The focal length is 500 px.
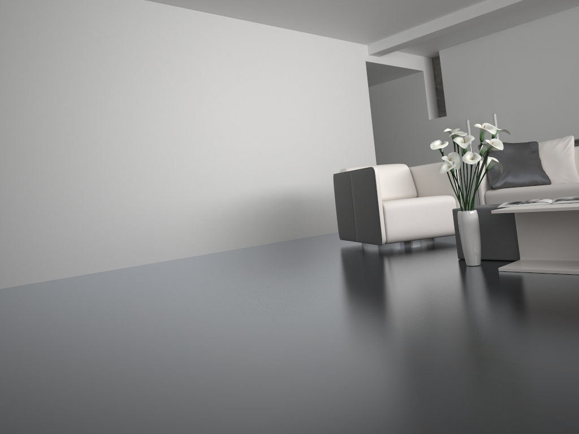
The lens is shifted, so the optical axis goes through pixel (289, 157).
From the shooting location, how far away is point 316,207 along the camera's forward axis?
5.97 metres

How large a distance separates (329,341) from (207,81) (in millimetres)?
3922

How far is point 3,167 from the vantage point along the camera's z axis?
151 inches

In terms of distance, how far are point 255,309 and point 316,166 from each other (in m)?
3.91

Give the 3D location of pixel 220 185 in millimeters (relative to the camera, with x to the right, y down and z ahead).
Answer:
(-706, 291, 5115)

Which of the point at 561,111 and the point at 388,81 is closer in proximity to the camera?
the point at 561,111

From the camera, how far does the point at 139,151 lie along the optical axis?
15.0 ft

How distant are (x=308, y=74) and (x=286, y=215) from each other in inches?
69.5

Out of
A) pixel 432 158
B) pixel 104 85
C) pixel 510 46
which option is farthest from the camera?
pixel 432 158

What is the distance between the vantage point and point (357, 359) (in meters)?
1.43

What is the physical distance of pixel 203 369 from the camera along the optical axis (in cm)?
147

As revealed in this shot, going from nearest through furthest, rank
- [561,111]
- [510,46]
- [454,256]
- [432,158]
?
[454,256]
[561,111]
[510,46]
[432,158]

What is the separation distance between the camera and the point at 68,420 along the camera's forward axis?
1.19 metres

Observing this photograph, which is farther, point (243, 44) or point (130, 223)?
point (243, 44)

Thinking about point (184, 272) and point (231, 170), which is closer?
point (184, 272)

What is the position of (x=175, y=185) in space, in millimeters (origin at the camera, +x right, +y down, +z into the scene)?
(-1094, 272, 4779)

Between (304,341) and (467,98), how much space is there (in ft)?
20.8

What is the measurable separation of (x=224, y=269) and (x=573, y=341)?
2.58 m

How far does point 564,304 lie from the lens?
1822mm

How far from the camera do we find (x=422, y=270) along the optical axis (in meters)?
2.83

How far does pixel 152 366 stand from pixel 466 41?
22.5 ft

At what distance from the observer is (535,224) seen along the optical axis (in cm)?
272

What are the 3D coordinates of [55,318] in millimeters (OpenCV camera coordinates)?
(-1141, 787, 2429)
